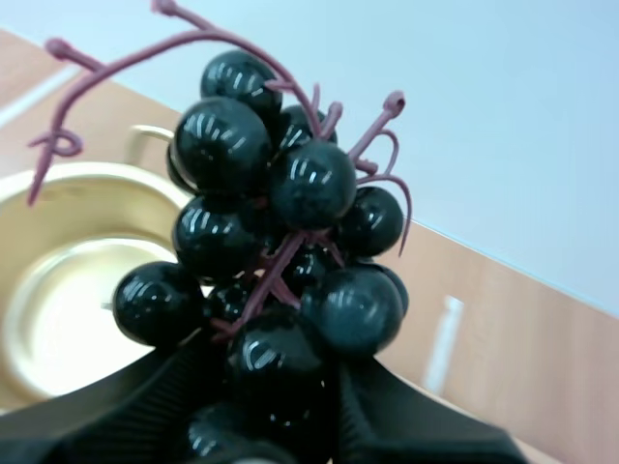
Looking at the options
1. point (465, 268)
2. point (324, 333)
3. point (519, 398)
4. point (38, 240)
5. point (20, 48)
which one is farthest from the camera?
point (20, 48)

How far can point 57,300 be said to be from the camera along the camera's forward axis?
216 mm

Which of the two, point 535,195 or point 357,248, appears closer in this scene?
point 357,248

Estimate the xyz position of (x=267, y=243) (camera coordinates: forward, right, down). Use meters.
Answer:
(0.102, -0.012, 0.002)

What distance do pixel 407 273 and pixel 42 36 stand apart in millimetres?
456

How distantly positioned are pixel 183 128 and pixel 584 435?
0.343 metres

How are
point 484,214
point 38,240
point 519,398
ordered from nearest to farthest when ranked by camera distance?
point 38,240 < point 519,398 < point 484,214

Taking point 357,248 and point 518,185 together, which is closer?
point 357,248

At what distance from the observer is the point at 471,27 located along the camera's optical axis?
0.244 meters

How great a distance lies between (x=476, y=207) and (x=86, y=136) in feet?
1.196

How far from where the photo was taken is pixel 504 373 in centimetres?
29.1

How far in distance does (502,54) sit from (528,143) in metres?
0.064

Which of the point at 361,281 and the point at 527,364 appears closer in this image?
the point at 361,281

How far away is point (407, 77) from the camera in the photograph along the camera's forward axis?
283 mm

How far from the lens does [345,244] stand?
10.7 centimetres

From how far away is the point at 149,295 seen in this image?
9.1 centimetres

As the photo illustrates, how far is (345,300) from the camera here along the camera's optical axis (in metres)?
0.090

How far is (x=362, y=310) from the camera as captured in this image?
3.47 inches

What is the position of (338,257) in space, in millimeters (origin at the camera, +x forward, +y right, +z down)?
(110, 8, 6)

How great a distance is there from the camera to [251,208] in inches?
3.80

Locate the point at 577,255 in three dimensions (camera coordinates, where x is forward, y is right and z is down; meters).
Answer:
(0.299, 0.214, 0.016)

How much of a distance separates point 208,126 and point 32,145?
34.2cm

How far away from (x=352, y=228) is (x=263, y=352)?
1.63 inches
